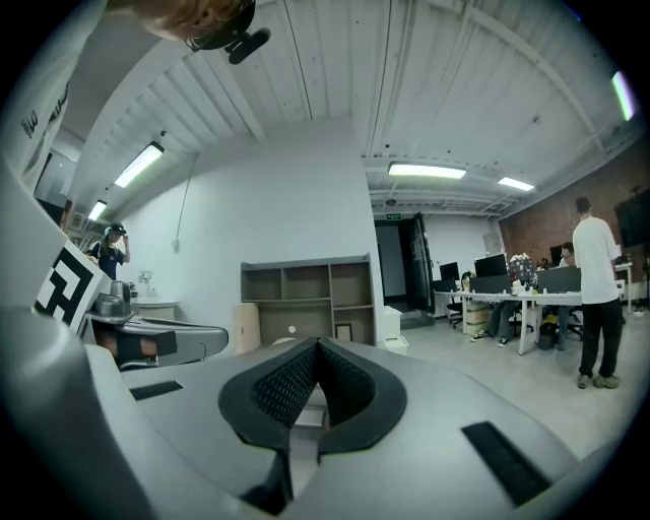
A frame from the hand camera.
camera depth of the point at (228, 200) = 1.23 meters.
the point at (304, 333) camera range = 1.02 meters.
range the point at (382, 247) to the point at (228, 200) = 3.49 meters.
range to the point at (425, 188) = 2.49 meters.
